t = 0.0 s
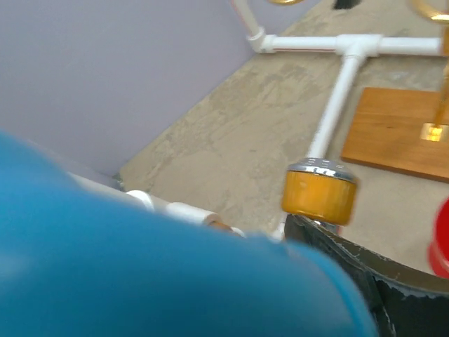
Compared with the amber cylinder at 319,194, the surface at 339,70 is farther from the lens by 37.7 centimetres.
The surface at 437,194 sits 38.8 centimetres from the camera.
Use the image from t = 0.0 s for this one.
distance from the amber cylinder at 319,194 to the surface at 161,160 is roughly 53.0 centimetres
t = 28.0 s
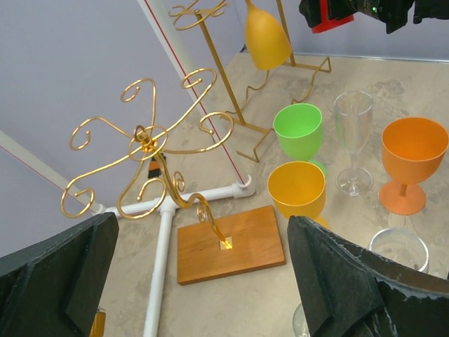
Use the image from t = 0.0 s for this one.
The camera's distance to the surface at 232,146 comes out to 56.7 centimetres.
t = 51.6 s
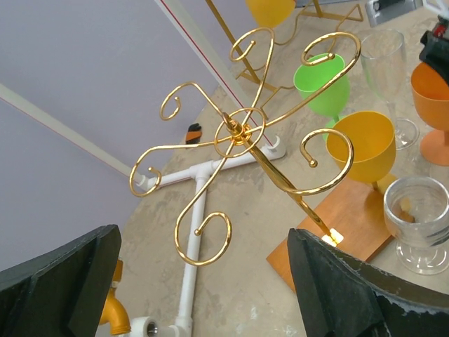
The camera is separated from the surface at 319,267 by 8.3 centimetres.
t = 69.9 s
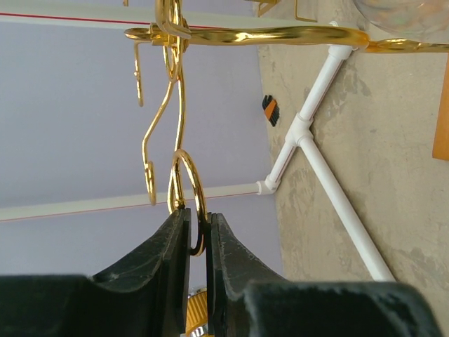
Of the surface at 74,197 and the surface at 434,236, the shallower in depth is the surface at 434,236.
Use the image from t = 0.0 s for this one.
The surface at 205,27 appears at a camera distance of 54.3 centimetres.
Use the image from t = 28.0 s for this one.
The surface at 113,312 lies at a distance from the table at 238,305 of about 26.6 centimetres.
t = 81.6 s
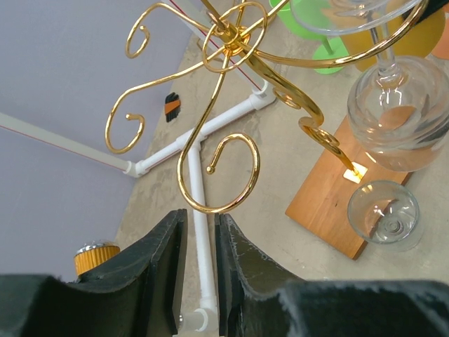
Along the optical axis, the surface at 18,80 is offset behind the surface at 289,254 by 7.8 centimetres.
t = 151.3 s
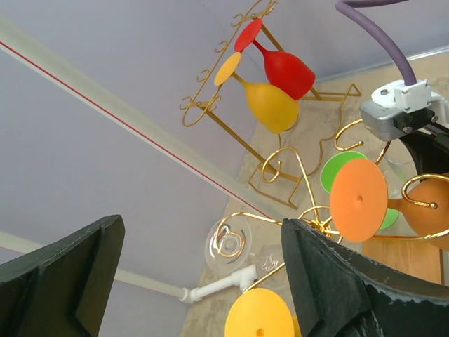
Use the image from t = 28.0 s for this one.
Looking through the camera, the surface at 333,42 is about 88.6 centimetres away.
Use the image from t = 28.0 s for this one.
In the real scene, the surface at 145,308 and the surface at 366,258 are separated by 59.1 centimetres, point to point.
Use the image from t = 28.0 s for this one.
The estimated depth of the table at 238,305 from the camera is 53.5 centimetres.
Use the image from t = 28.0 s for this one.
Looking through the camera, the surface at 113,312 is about 60.4 centimetres away.
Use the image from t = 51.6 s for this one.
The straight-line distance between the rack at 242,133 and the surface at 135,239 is 56.9 centimetres.
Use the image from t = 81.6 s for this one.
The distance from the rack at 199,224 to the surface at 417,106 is 42.5 centimetres.
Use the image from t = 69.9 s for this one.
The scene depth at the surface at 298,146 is 62.8 centimetres.
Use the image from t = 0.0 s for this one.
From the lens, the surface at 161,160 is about 64.0 centimetres away.
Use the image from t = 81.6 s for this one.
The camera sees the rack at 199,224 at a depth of 55.8 centimetres.
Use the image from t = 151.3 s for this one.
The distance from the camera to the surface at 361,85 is 79.3 centimetres.
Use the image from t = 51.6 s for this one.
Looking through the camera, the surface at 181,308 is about 56.2 centimetres away.
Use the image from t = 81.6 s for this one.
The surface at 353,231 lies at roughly 40.8 centimetres from the camera.
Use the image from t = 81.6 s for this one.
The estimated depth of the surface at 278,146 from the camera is 54.8 centimetres.
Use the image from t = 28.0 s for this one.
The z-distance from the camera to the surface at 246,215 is 61.7 centimetres.
